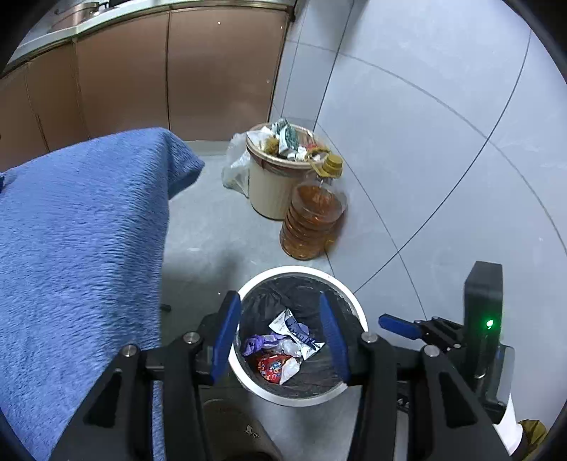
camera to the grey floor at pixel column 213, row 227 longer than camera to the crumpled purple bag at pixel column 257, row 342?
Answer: Yes.
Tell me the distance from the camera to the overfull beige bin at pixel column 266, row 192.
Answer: 69.9 centimetres.
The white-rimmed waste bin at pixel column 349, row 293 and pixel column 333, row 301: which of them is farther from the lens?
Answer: The white-rimmed waste bin at pixel column 349, row 293.
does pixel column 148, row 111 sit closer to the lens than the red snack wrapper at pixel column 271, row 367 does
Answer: No.
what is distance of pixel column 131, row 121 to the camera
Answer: 69.4 centimetres.
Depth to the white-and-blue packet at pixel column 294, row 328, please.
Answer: 47.1 centimetres.
